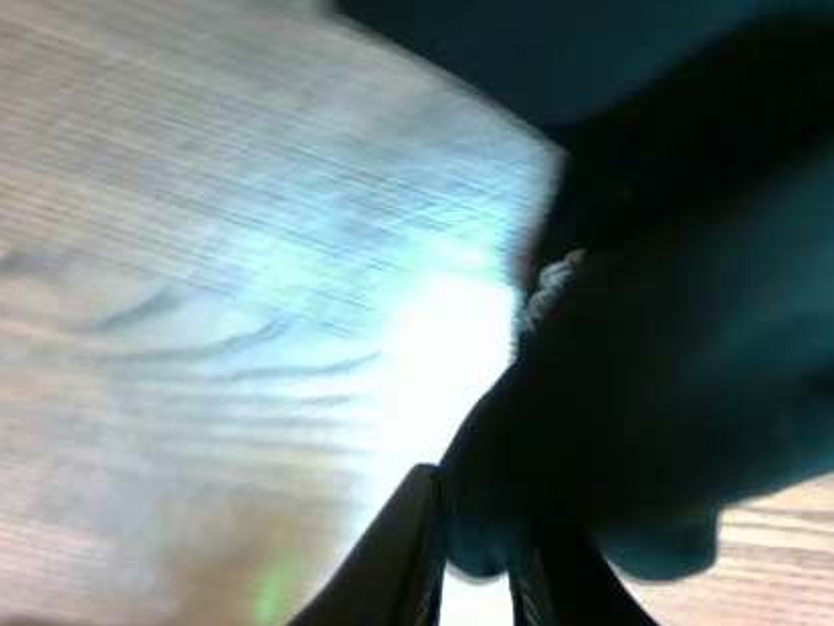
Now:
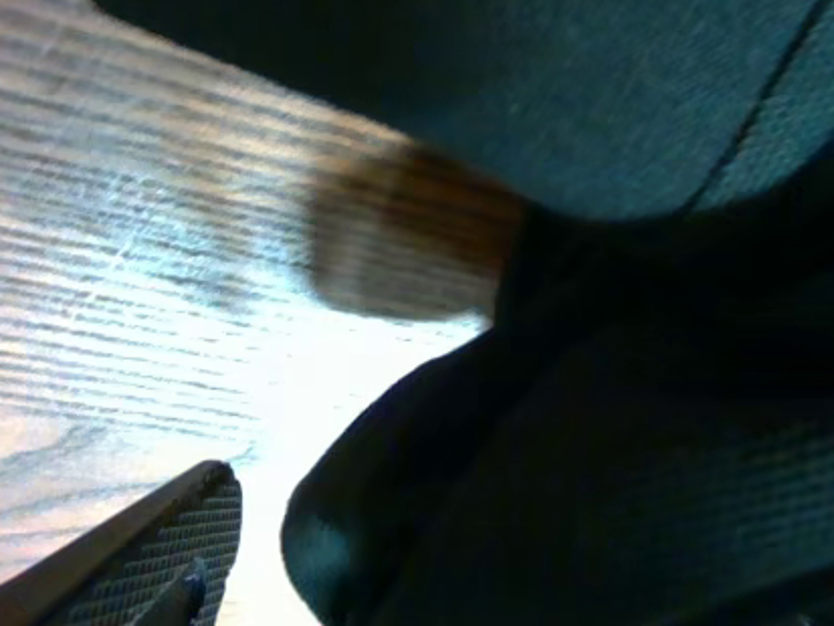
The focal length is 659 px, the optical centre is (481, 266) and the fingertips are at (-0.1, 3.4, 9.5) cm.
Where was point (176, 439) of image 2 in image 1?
[332, 340]
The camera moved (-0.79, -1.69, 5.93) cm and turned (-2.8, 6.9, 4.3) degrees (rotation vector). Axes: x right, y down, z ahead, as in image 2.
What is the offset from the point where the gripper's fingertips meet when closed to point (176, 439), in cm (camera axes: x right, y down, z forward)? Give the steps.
In image 1: (332, 340)
Lens distortion: small
Corrected for the turn = (332, 340) rotated by (2.8, -6.9, -4.3) degrees = (252, 324)
Parallax in y = 324 − 439 = -115 px
Pixels from centre = 324 − 266 = 58 px
Depth = (focal length × move down − pixels from centre × move ahead) / parallax = (659 × (-1.69) − 58 × 5.93) / (-115) = (-1113.71 − 343.94) / (-115) = -1457.65 / (-115) = 12.7 cm
Right of the camera = (x − centre x) × depth / focal length = (176 − 481) × 12.7 / 659 = -5.9 cm
Down from the camera = (y − centre y) × depth / focal length = (439 − 266) × 12.7 / 659 = 3.3 cm
From the fingertips = (right, down, depth) − fingertips = (-5.9, 3.3, 12.7) − (-0.1, 3.4, 9.5) = (-5.8, -0.1, 3.2) cm
Between the fingers? no
